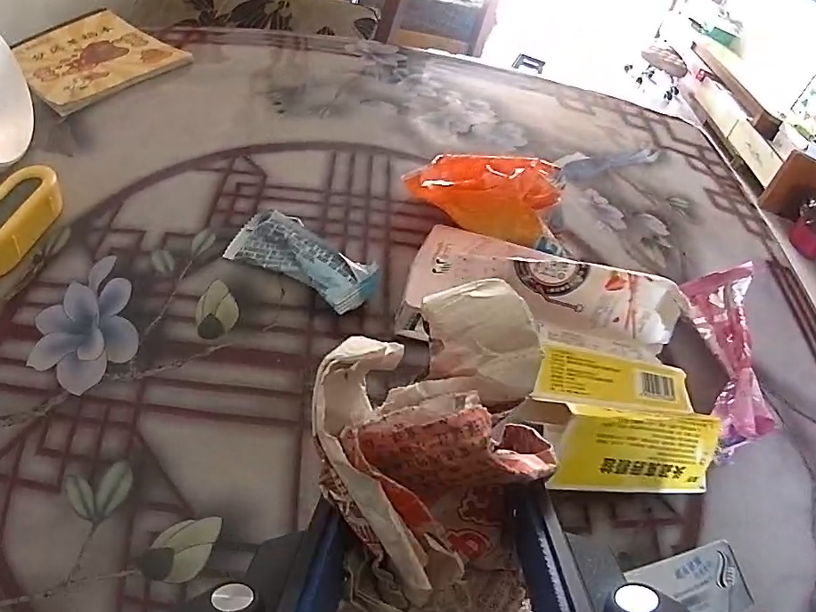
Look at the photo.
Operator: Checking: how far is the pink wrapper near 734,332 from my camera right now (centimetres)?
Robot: 32.5
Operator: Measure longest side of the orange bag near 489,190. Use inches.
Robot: 3.7
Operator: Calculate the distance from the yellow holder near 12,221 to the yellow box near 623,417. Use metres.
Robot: 0.364
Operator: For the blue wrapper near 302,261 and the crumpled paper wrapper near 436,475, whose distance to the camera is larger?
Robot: blue wrapper
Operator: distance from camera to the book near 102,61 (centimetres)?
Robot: 41.9
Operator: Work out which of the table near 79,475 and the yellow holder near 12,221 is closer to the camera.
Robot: table
